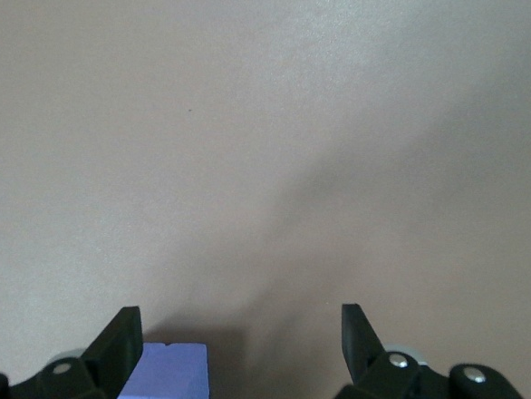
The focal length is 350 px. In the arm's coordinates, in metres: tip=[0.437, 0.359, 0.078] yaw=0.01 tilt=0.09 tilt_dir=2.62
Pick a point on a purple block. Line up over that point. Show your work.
Purple block: pixel (168, 372)
Spot straight below the gripper: (259, 259)
Gap right in the image ≈ -0.056 m
Gap up in the image ≈ -0.062 m
Image right, in the arm's axes = (cos(yaw), sin(yaw)) = (cos(0.01), sin(0.01)) = (1.000, 0.010)
Image up, in the arm's axes = (-sin(yaw), cos(yaw)) = (-0.010, 1.000)
Move = gap right × image right + gap up × image up = -0.056 × (1.000, 0.010) + (-0.062) × (-0.010, 1.000) = (-0.055, -0.063) m
Goal = tip + move = (0.437, 0.359) + (-0.055, -0.063) = (0.382, 0.296) m
Distance to move = √((-0.055)² + (-0.063)²) = 0.084 m
Lined up to begin with (within 0.02 m)? 0.084 ≥ 0.02, so no
